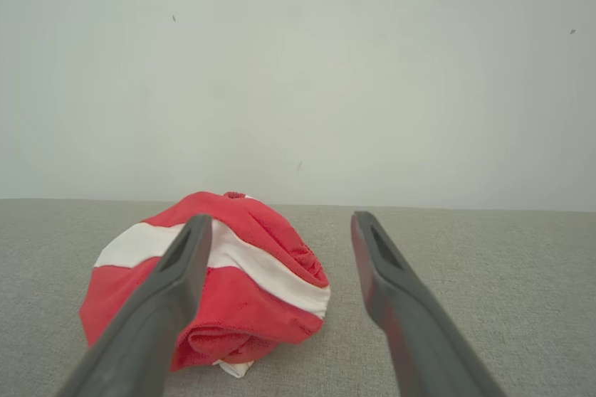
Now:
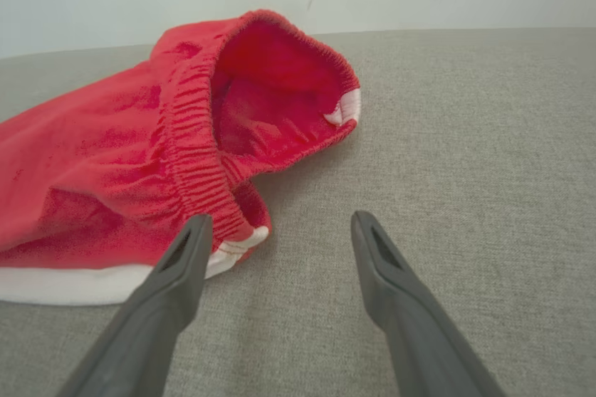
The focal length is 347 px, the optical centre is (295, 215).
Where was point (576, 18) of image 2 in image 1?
[535, 192]
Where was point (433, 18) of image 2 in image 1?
[409, 187]
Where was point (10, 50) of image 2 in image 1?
[4, 183]
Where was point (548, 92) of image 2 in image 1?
[533, 320]
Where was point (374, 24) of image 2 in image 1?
[356, 189]
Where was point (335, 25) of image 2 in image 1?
[321, 187]
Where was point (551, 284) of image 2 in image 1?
out of view
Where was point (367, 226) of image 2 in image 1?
on the gripper
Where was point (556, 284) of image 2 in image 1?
out of view
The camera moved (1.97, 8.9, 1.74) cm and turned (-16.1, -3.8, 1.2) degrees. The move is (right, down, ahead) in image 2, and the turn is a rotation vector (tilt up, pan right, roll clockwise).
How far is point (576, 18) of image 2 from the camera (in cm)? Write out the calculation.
In image 1: (535, 192)
Lens distortion: too large to triangulate
Estimated depth ≈ 47.9 cm
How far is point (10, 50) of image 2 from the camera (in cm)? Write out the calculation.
In image 1: (4, 183)
Lens distortion: too large to triangulate
Estimated depth ≈ 72.3 cm
